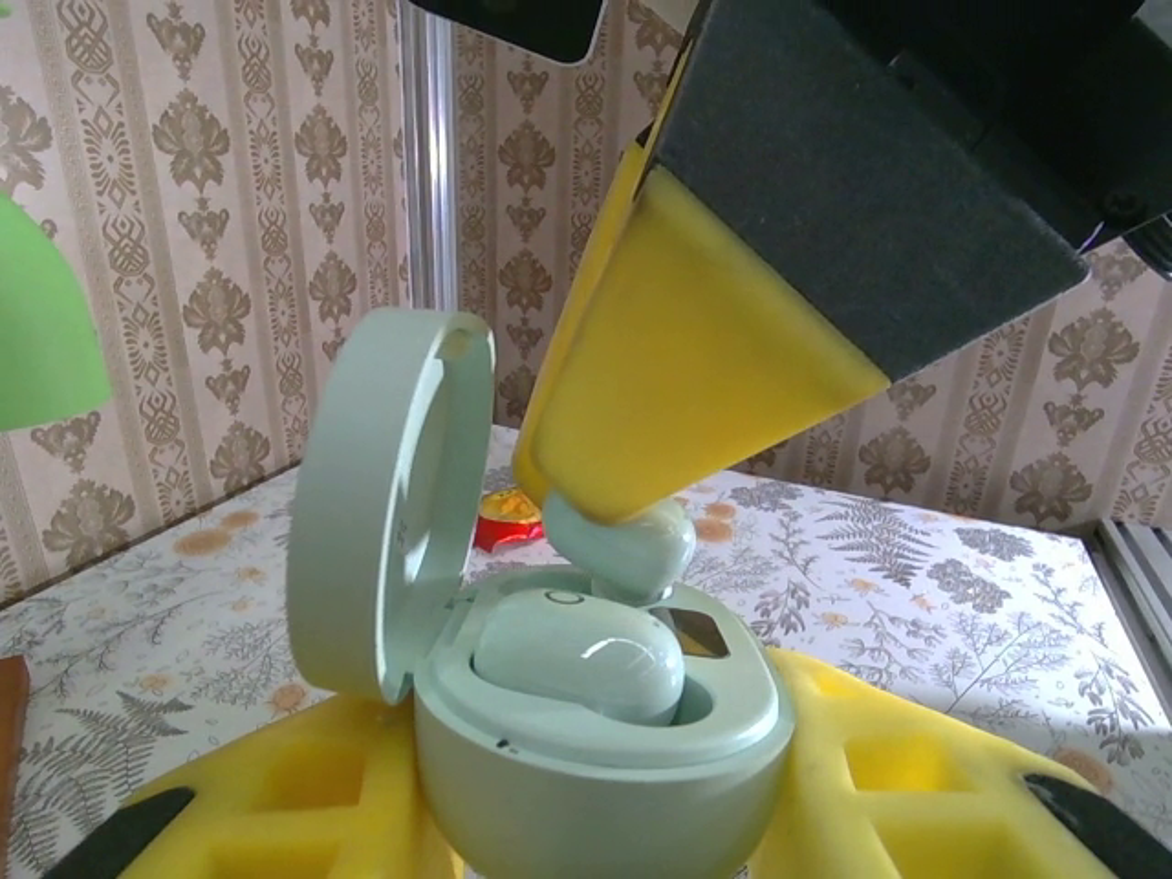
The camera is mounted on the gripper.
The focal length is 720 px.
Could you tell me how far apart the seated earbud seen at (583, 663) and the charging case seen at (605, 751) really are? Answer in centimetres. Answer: Approximately 1.0 centimetres
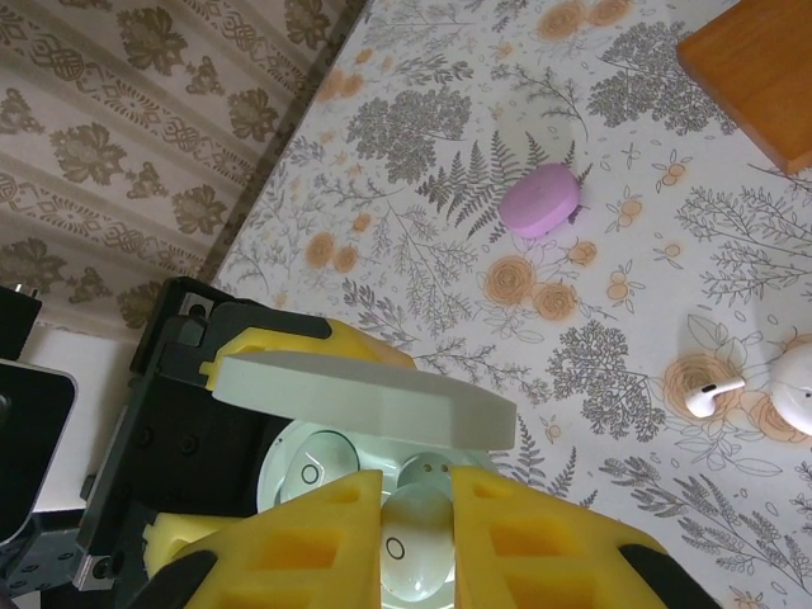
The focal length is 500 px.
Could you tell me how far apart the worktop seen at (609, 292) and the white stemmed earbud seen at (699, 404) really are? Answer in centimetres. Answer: Approximately 9.1 centimetres
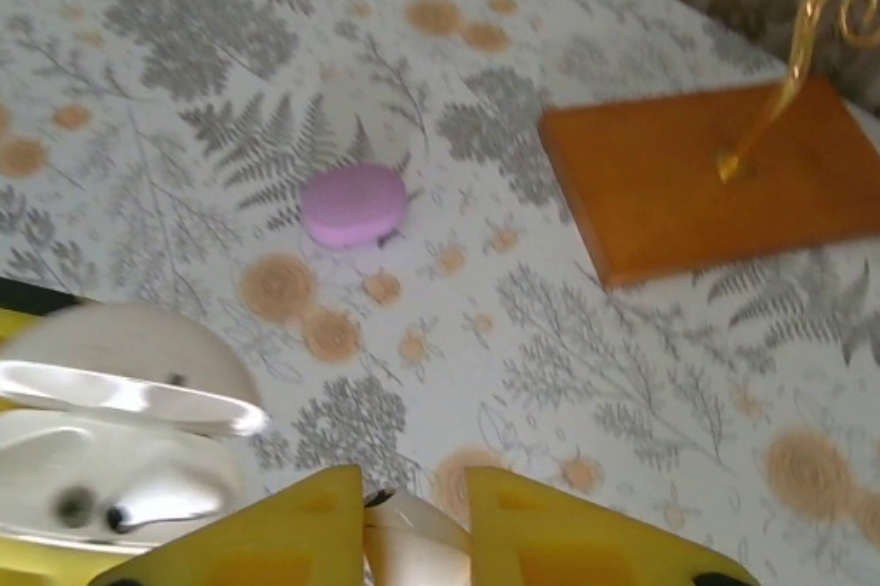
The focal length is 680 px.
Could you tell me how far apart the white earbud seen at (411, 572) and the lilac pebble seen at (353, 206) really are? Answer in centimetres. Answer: Approximately 28.7 centimetres
